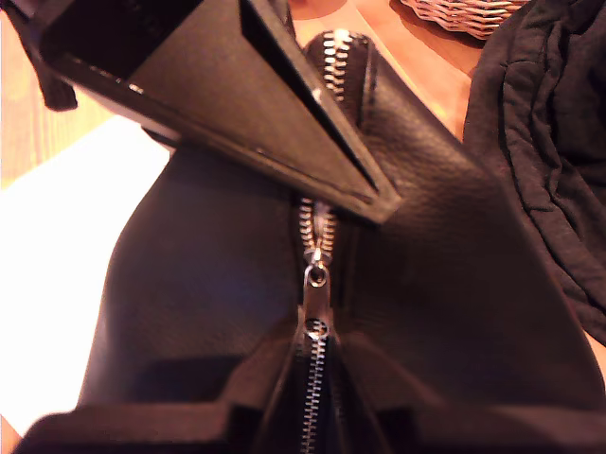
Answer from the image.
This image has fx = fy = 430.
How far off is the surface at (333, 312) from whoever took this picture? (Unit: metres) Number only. 0.114
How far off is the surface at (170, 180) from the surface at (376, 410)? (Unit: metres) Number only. 0.083
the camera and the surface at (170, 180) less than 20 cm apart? Yes.
